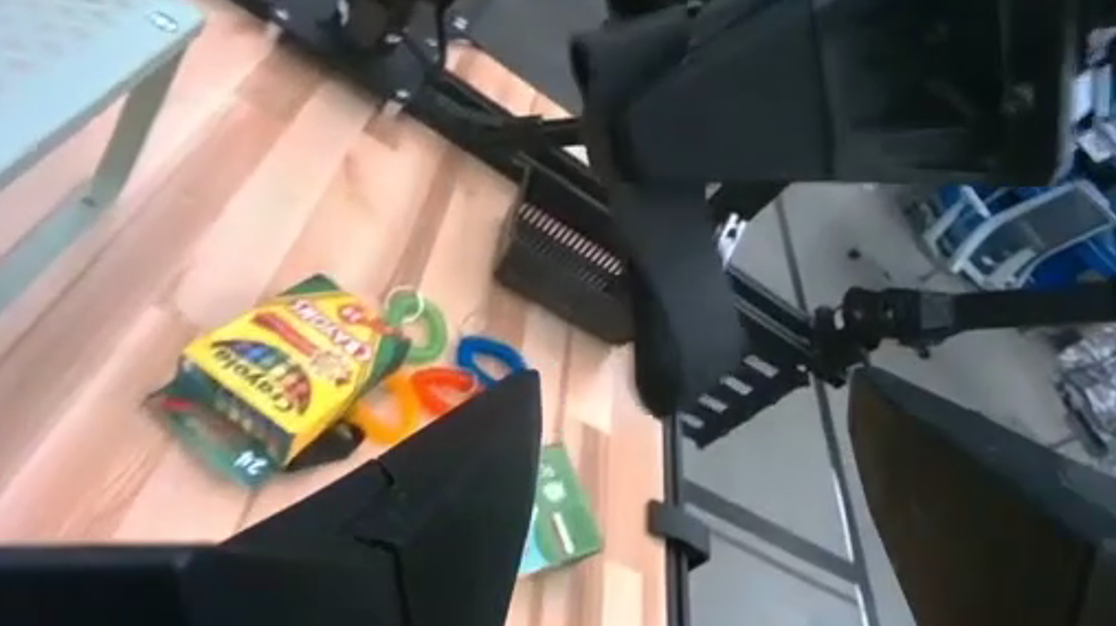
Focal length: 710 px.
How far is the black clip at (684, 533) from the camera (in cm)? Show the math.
Actual size ≈ 5.8 cm
Edge pixels: (650, 502), (708, 556)
Size in the image = √((708 − 650)² + (556 − 502)²) = 79 px
Distance from the camera = focal length × actual size / size in the image = 710 × 5.8 / 79 = 52.1 cm
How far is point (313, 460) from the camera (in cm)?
37.6
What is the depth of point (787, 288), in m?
3.084
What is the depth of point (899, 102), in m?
0.127
